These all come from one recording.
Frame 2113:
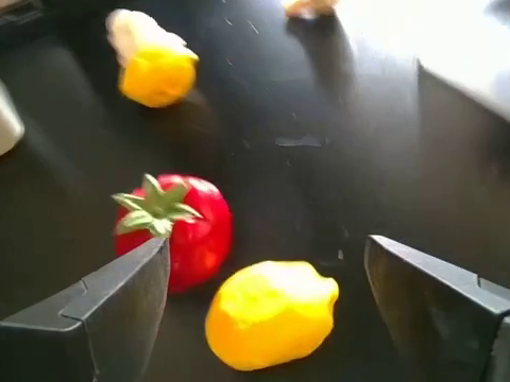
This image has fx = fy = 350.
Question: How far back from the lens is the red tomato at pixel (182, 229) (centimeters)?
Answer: 17.8 centimetres

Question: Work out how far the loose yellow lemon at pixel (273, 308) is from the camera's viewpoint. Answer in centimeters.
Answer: 16.2 centimetres

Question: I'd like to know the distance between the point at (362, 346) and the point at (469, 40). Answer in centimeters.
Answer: 28.4 centimetres

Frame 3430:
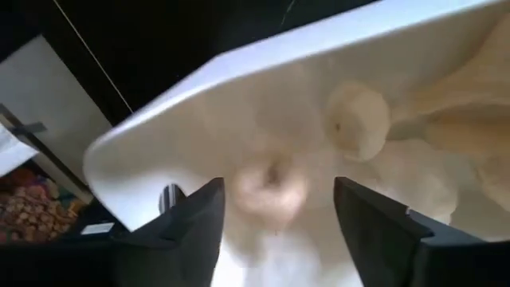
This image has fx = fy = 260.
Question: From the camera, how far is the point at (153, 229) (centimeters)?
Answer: 6.3 centimetres

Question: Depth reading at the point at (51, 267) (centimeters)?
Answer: 3.5 centimetres

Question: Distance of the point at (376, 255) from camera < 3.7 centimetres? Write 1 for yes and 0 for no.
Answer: 0

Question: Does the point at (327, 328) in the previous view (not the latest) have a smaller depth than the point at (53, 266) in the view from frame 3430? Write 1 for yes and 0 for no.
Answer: 0

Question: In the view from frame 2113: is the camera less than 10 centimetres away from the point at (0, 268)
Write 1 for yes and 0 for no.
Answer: 0

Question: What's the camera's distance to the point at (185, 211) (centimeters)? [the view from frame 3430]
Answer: 7.3 centimetres

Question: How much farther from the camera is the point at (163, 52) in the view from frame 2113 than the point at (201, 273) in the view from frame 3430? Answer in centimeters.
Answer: 21.8 centimetres

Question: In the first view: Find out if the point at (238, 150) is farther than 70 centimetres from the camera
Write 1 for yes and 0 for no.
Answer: 0

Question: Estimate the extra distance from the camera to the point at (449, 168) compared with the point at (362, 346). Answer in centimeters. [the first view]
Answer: 5.6 centimetres

